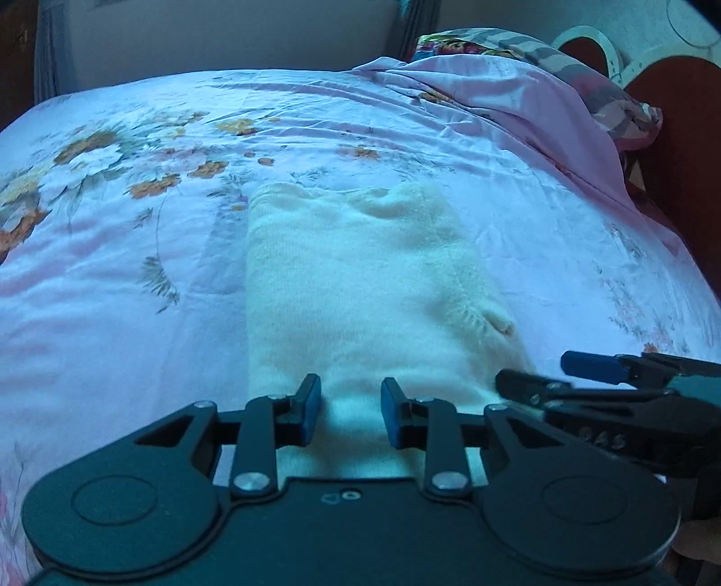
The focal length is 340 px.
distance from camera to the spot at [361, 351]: 18.1 centimetres
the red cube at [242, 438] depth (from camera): No red cube in view
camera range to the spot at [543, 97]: 54.0 centimetres
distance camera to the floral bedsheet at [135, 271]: 21.9 centimetres
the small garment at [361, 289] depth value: 22.2 centimetres
